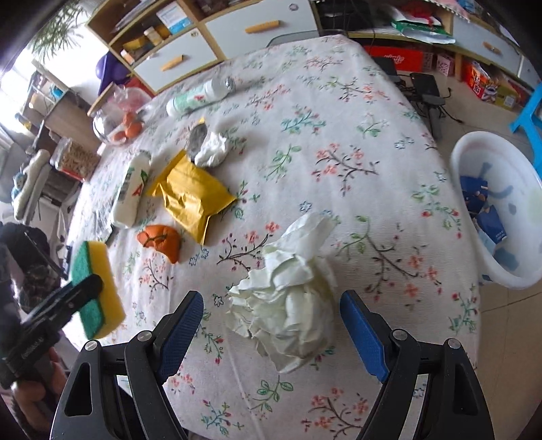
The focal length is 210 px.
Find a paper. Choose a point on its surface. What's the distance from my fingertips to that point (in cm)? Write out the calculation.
Where the fingertips would meet: pixel (274, 295), depth ≈ 12.9 cm
Paper: pixel (283, 307), depth ≈ 10.4 cm
Ahead = object depth - fingertip depth = 10.4 - 12.9 = -2.5 cm
Right of the fingertips ≈ 0.5 cm
Down from the fingertips ≈ -0.1 cm
Straight-line distance = √(ahead² + right² + down²) = √((-2.5)² + 0.5² + (-0.1)²) = 2.6 cm
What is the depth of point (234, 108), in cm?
23.9
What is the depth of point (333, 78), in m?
0.201
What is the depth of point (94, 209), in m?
0.306
